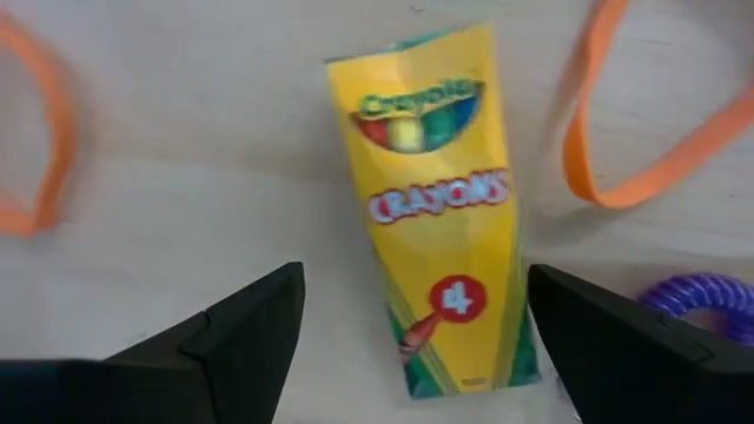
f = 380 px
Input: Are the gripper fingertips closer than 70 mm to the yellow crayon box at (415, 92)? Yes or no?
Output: Yes
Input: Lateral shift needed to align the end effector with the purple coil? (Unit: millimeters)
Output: 79 mm right
